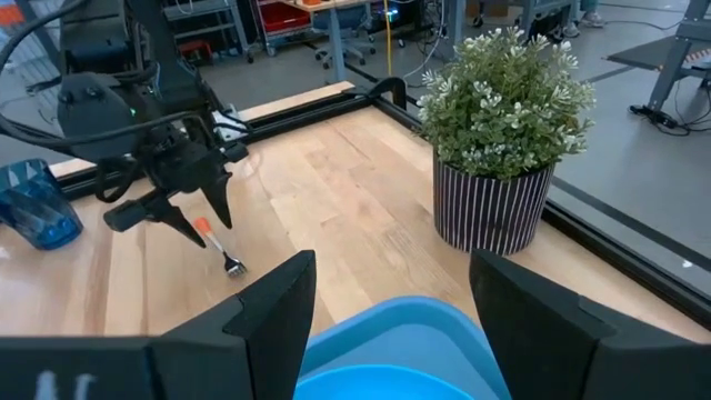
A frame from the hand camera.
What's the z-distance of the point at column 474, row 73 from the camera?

32.3 cm

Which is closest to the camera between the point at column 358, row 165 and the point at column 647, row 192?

the point at column 358, row 165

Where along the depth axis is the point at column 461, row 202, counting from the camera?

38.1 cm

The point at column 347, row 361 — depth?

33.3 cm

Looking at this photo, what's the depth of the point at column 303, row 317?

9.0 cm

